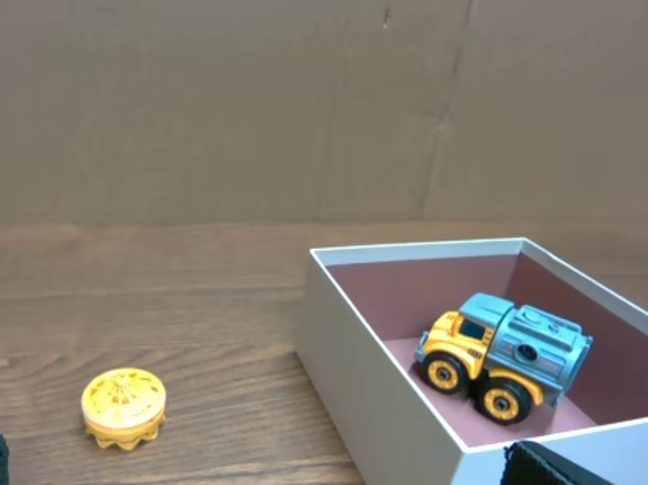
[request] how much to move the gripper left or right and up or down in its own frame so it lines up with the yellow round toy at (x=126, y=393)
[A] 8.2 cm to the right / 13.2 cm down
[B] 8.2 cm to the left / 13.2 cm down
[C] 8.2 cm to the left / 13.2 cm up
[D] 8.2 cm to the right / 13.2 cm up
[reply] B
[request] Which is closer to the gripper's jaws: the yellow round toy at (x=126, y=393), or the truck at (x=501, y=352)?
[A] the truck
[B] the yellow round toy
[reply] B
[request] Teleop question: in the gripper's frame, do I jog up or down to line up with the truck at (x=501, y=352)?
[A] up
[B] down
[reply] B
